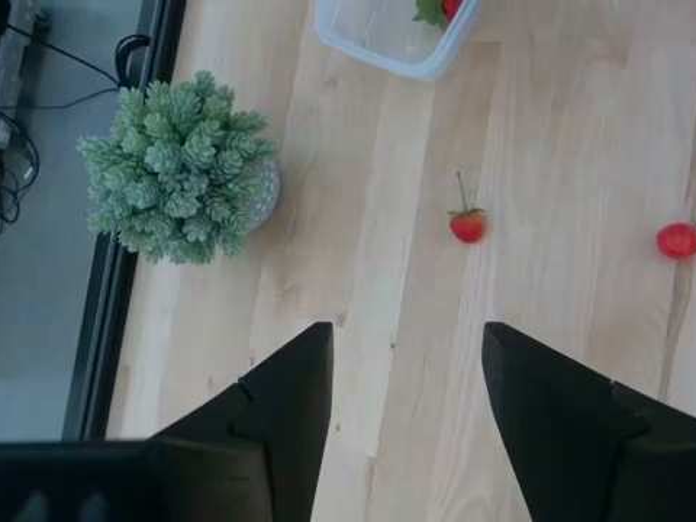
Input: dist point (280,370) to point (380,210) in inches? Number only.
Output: 12.9
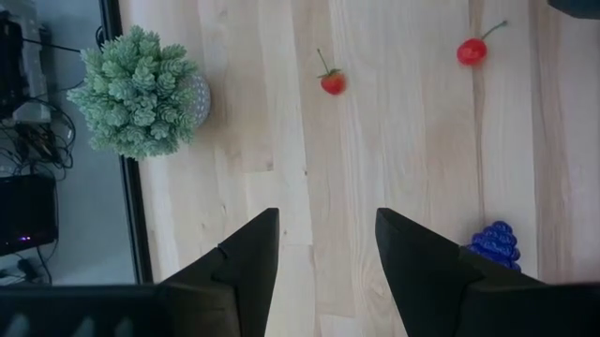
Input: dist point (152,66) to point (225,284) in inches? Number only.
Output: 13.0
